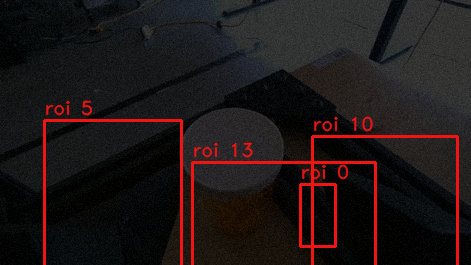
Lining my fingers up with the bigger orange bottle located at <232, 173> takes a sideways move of 0.01m to the left.
